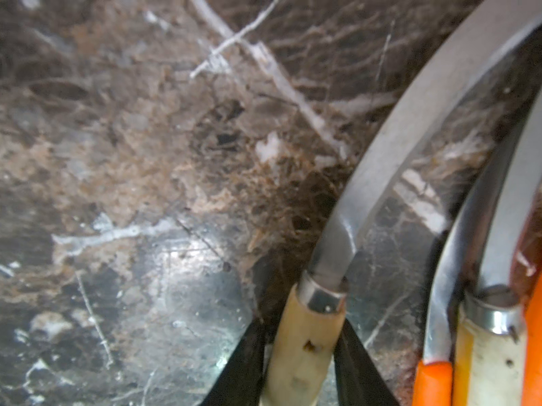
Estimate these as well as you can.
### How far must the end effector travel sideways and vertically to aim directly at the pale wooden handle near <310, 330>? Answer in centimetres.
0.3 centimetres right, 2.0 centimetres up

